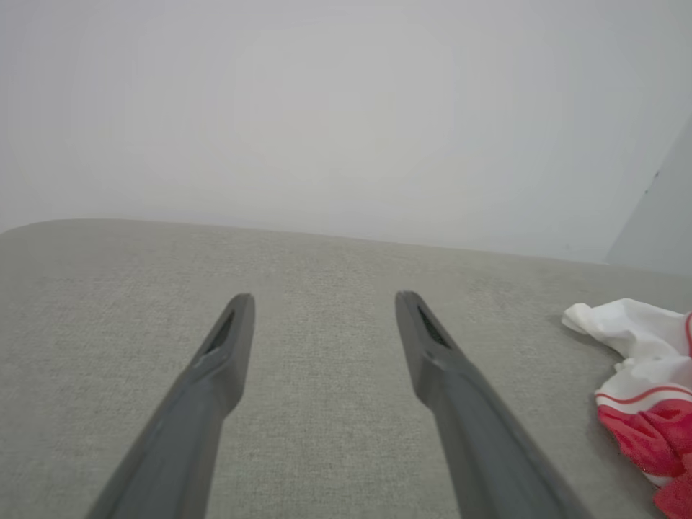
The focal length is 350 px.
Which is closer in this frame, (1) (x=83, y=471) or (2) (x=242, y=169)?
(1) (x=83, y=471)

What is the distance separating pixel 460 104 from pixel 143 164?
19.84 inches

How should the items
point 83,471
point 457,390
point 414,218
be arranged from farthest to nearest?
point 414,218
point 83,471
point 457,390

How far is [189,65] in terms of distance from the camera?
0.482m

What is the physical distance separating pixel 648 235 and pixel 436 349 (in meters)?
1.056

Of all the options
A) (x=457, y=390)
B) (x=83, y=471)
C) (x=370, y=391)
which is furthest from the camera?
(x=370, y=391)

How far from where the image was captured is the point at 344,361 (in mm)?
263

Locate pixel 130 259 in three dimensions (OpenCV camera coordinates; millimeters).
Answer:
(-218, 0, 345)

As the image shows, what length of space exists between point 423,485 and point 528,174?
605 mm

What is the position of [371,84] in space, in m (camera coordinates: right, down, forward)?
(0.038, -0.259, 0.534)

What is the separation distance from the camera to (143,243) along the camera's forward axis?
381 millimetres

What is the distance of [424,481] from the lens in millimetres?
199

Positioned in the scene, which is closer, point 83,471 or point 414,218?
point 83,471

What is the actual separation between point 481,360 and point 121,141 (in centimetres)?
56.3

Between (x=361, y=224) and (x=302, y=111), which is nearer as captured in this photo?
(x=302, y=111)

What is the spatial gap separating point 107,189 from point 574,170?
0.806 meters

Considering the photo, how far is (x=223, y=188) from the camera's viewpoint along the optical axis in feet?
1.866

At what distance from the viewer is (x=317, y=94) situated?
0.528 m

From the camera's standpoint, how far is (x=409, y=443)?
0.216m

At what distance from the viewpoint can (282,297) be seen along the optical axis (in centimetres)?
31.8

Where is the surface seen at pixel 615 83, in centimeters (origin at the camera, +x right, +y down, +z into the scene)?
(44.7, -29.1, 59.6)

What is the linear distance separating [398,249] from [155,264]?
287mm

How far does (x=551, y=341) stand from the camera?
32.5 centimetres
